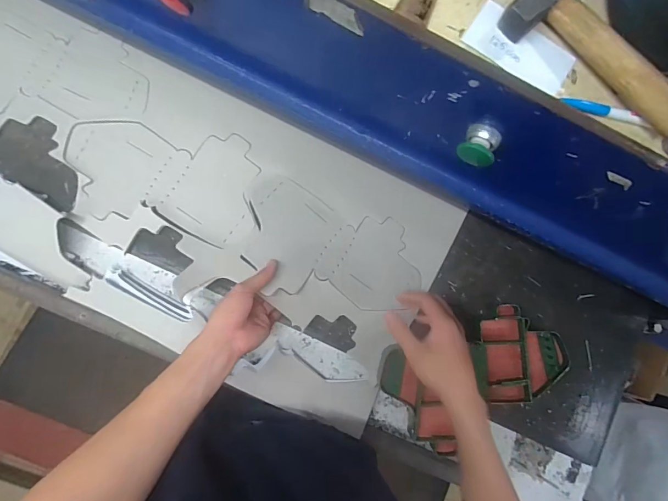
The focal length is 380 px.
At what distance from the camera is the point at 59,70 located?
615 mm

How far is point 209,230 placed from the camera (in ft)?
1.927

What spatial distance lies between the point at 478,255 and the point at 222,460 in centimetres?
46.4

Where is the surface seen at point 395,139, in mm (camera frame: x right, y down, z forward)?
(79, -139, 466)

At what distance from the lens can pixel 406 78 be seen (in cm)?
34.8

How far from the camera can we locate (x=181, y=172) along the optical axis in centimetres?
60.8

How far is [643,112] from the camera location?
27.9cm

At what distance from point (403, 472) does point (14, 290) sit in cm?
67.3

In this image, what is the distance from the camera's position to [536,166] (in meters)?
0.375

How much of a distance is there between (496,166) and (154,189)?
48.7 centimetres

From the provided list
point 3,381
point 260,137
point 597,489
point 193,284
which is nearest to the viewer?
point 193,284

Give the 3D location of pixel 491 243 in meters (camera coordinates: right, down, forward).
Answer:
(0.268, -0.012, 0.610)

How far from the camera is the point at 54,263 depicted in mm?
588

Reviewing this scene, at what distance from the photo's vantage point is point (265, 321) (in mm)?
535

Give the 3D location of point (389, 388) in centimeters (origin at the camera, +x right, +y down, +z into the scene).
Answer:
(8.6, 20.6, 55.8)

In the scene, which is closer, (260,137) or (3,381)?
(260,137)

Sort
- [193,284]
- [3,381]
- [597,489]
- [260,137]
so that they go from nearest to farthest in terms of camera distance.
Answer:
[193,284] → [260,137] → [597,489] → [3,381]

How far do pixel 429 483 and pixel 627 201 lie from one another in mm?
561

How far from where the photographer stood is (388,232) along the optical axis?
0.600 m

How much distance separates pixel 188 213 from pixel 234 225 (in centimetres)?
7.1

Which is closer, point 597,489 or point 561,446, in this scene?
point 561,446

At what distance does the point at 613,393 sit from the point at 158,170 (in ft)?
2.689

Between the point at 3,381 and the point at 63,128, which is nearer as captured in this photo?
the point at 63,128
